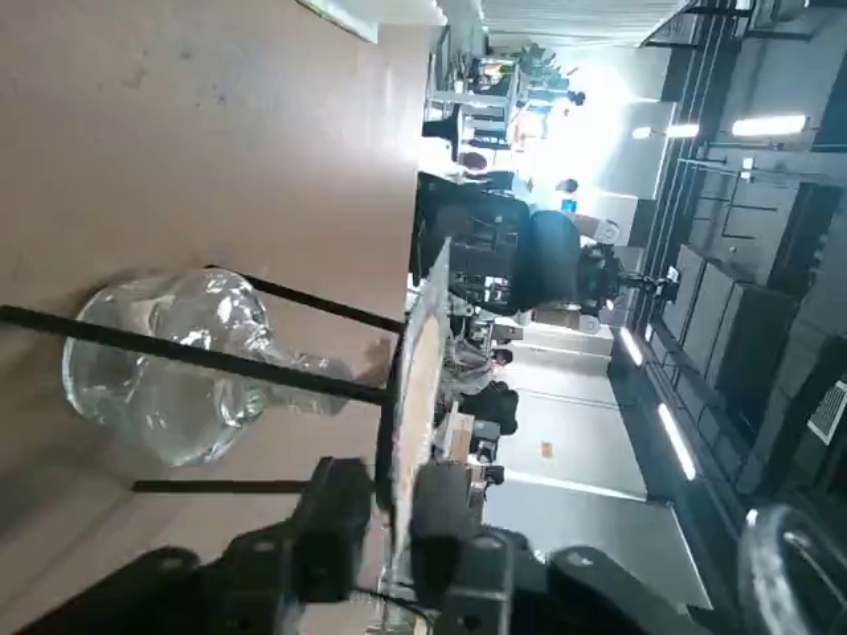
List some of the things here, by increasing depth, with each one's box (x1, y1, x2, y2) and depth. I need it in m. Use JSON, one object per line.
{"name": "clear glass flask", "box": [62, 269, 352, 467], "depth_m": 0.187}
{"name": "black office chair", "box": [410, 173, 581, 315], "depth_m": 1.791}

